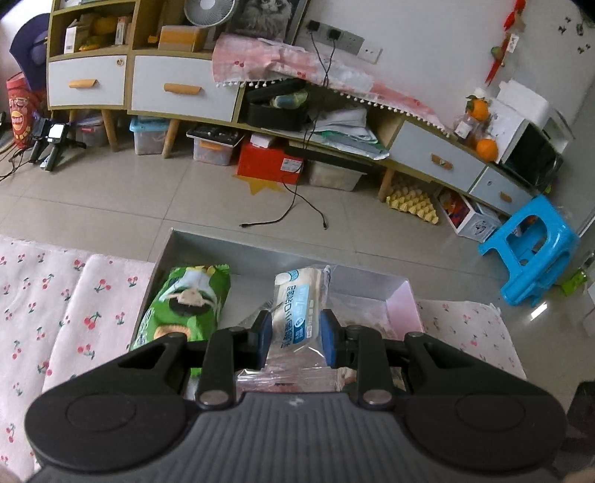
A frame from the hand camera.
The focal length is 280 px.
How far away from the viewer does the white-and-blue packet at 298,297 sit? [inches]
around 6.0 inches
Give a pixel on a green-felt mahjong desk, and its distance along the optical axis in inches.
no green-felt mahjong desk in view
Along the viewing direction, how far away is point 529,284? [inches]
around 35.6 inches
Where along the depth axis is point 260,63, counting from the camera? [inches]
around 26.5 inches
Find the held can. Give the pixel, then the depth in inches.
not visible
